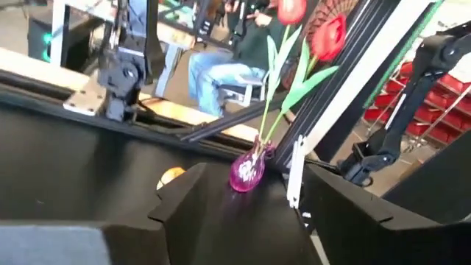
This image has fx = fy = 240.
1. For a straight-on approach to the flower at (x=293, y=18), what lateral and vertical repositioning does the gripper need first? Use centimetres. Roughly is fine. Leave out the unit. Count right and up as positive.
[7, 10]
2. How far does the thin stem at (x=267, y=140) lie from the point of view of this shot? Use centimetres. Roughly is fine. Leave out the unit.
41
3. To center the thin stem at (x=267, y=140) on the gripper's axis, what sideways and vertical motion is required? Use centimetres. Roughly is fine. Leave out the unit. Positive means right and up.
[4, -9]
